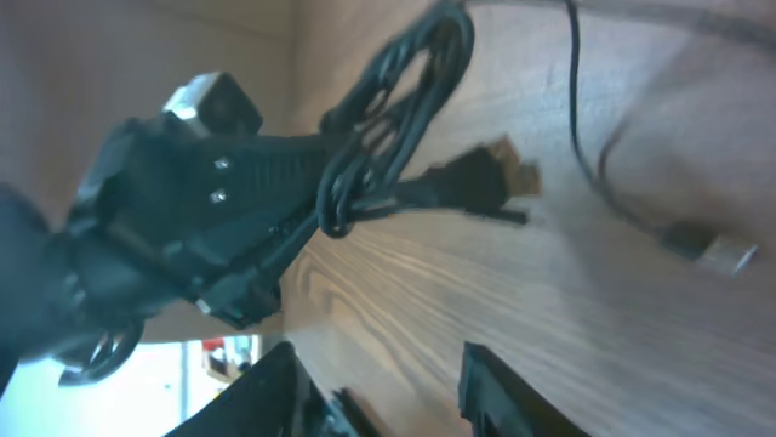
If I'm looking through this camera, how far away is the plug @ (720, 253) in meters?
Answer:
approximately 0.166m
